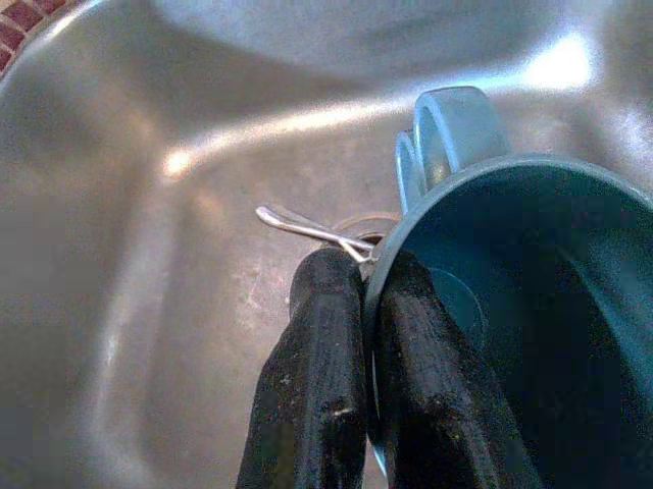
[INFO] distance from camera to pixel (84, 223): 265 mm
[INFO] distance from camera to pixel (154, 61): 286 mm
[INFO] depth of pixel (405, 440): 55 mm
[INFO] point-to-point distance pixel (405, 440)–pixel (149, 388): 255 mm
[INFO] Euclidean pixel (154, 61)–pixel (173, 130): 53 mm
[INFO] pixel (84, 223) ↔ pixel (128, 50) distance: 120 mm
[INFO] nearest pick (pixel (173, 130), pixel (24, 366)): pixel (24, 366)
